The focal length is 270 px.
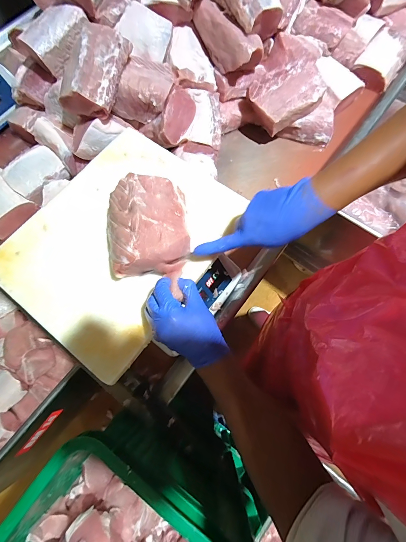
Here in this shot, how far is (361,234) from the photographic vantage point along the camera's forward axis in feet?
2.728

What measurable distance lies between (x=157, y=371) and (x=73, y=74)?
24.76 inches

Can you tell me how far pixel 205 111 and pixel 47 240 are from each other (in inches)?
18.69

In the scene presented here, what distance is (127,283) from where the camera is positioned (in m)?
0.442

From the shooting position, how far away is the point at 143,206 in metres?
0.410

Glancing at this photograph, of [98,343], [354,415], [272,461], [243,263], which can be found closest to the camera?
[354,415]

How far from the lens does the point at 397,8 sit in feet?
2.642

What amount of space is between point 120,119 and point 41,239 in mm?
361

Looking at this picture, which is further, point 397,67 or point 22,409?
point 22,409

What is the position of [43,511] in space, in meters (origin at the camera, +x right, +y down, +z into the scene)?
(-0.263, 0.397, 0.446)

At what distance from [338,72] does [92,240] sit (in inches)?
32.48

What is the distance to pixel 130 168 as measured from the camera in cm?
50.8

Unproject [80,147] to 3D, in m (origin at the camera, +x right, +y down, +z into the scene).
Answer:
(-0.277, -0.279, 0.610)

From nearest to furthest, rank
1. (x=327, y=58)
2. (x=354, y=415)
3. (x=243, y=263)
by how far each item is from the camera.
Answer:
(x=354, y=415) → (x=243, y=263) → (x=327, y=58)

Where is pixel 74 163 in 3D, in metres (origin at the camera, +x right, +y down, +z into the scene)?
(-0.312, -0.262, 0.656)

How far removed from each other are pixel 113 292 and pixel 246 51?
608 mm

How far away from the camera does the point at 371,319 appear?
0.656 ft

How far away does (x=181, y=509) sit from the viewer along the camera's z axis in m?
0.366

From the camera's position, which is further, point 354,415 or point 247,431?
point 247,431

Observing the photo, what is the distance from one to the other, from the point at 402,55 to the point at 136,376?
111.5 cm

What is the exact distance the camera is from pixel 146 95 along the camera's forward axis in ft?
1.990

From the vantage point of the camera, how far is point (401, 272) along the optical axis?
21.6 centimetres

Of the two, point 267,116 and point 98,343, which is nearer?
point 98,343
